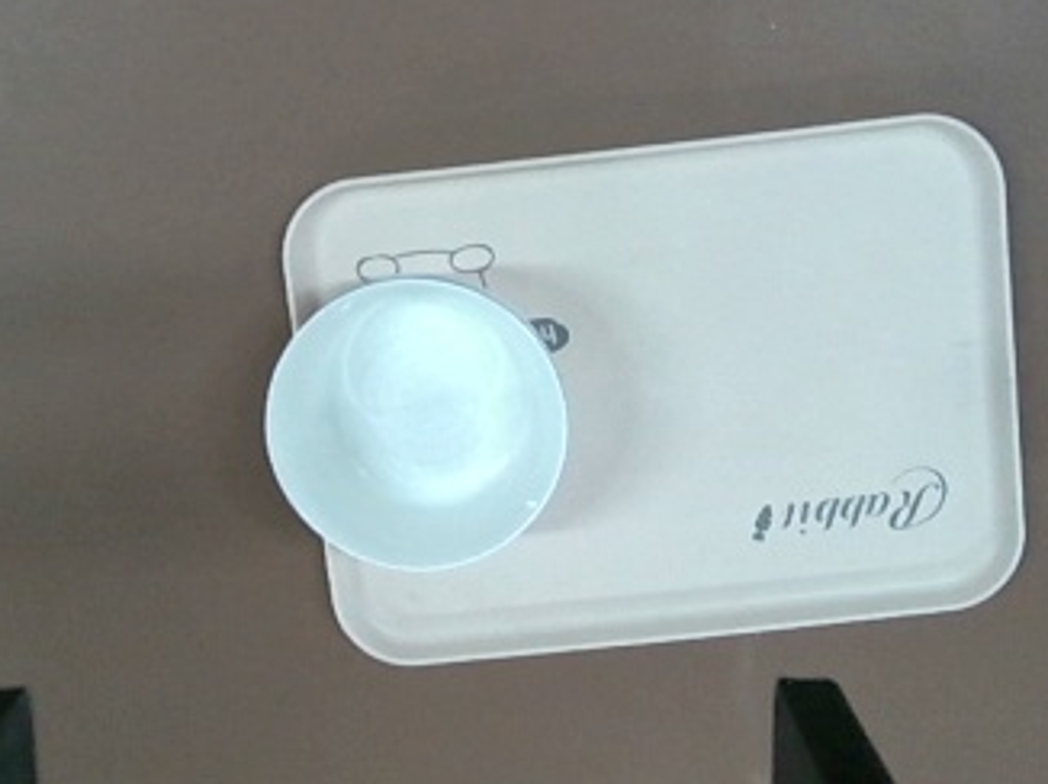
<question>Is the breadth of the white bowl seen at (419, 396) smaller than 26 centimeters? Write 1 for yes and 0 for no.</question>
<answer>1</answer>
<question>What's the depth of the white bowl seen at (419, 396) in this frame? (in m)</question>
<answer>0.528 meters.</answer>
